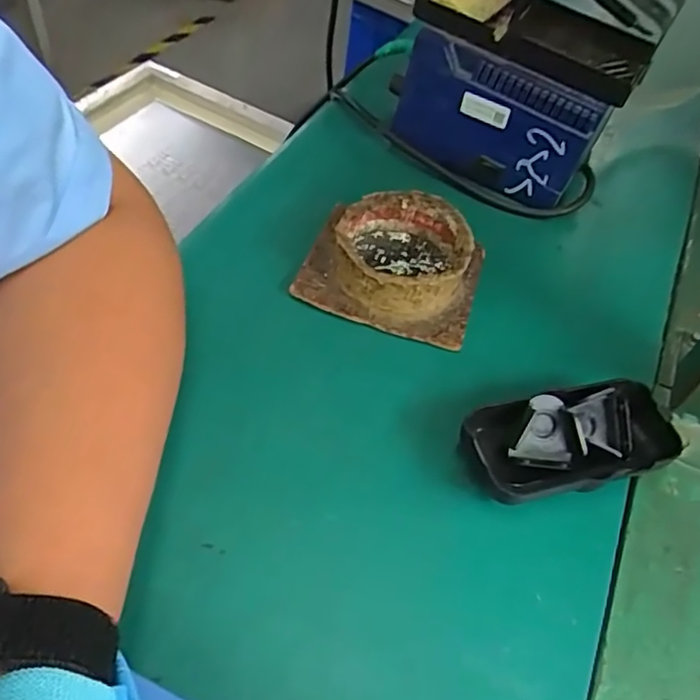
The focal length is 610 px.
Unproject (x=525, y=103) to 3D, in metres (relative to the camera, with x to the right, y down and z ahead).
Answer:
(0.121, -0.169, 0.420)

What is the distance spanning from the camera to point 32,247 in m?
0.262

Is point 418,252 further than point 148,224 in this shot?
Yes

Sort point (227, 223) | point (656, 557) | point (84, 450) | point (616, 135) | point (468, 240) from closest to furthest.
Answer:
1. point (84, 450)
2. point (656, 557)
3. point (468, 240)
4. point (227, 223)
5. point (616, 135)

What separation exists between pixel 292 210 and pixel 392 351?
143 millimetres

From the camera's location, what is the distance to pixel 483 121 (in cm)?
44.2

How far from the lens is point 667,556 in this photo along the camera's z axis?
0.988 feet

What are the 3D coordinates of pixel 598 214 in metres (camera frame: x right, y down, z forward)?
(0.190, -0.104, 0.467)

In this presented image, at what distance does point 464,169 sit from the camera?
469mm

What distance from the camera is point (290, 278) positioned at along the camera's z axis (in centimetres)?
39.2

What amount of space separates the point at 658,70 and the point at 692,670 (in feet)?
1.472

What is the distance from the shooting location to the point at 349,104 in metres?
0.508

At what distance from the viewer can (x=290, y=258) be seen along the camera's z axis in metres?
0.403

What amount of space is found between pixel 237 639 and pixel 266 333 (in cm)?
17.3

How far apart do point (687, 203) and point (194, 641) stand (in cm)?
47.1

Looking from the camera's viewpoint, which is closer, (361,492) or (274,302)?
(361,492)

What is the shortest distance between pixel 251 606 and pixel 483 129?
1.165ft

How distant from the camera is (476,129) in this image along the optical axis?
450mm

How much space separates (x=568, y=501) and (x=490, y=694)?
104mm

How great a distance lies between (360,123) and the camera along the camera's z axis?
49.9cm

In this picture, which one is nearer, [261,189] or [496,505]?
[496,505]

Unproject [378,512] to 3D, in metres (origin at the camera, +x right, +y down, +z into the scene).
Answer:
(0.014, 0.081, 0.303)

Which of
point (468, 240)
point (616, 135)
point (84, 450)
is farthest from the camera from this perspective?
point (616, 135)
